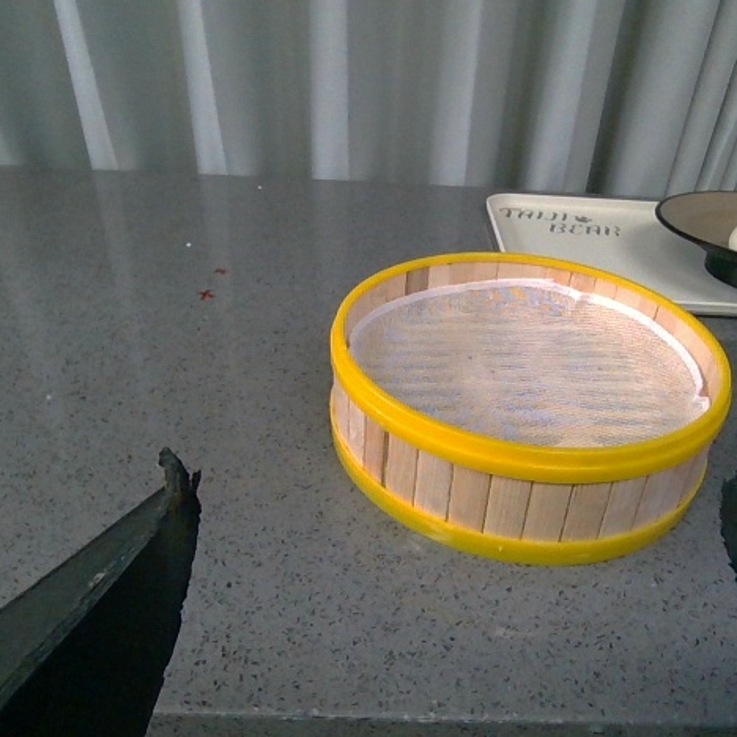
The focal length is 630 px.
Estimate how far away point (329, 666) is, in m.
0.249
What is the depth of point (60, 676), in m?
0.065
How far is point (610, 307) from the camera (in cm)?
42.5
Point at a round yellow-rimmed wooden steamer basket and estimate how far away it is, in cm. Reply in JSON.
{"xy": [490, 496], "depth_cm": 28.0}
